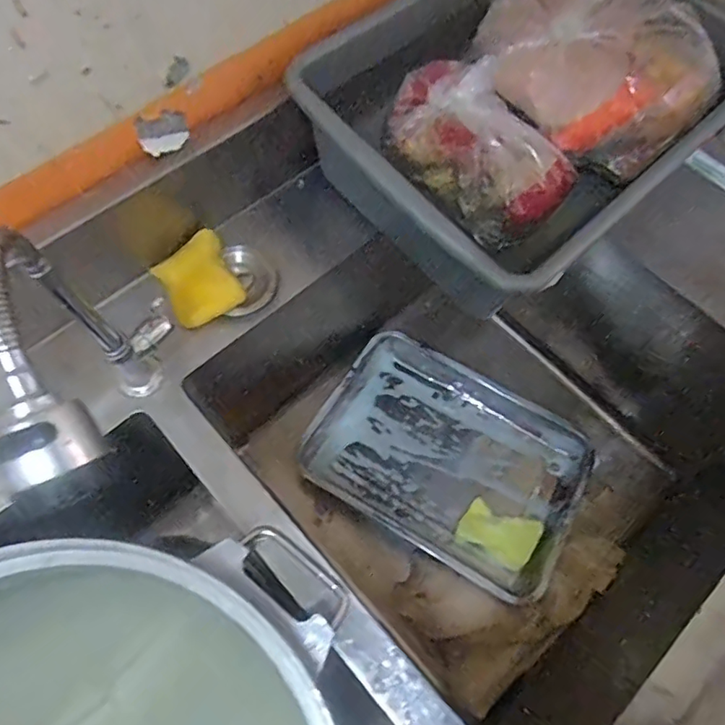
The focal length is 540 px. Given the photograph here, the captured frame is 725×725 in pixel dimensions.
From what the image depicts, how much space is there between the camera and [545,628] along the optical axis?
2.222ft

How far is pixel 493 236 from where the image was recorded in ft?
1.81

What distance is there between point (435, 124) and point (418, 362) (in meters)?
0.43

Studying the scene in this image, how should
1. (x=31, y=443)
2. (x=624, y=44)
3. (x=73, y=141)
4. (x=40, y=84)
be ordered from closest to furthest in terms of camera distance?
1. (x=31, y=443)
2. (x=40, y=84)
3. (x=73, y=141)
4. (x=624, y=44)

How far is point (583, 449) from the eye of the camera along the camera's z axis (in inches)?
31.64

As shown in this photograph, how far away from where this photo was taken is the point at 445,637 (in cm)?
70.4

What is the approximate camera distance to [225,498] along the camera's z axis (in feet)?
1.67

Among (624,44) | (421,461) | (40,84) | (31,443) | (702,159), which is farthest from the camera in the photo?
(421,461)

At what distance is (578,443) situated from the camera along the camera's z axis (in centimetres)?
80.8

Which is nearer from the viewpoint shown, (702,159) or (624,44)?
(624,44)

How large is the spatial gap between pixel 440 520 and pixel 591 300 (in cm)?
37.9

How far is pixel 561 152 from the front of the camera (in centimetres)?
53.8

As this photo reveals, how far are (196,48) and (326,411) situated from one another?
500mm

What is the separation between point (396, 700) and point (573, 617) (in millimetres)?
329

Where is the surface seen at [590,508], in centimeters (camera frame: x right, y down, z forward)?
(33.2, 21.2, 78.3)

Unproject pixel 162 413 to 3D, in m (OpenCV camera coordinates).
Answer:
(-0.202, 0.051, 0.539)

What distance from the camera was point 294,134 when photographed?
68.5 cm

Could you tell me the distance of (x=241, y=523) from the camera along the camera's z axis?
1.646 ft

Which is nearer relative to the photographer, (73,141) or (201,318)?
(73,141)

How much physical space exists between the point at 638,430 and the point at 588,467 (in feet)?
0.36

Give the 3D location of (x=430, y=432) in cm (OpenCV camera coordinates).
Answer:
(10.7, 11.1, 84.8)

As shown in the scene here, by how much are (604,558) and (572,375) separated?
0.28 meters

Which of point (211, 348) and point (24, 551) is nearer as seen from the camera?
point (24, 551)
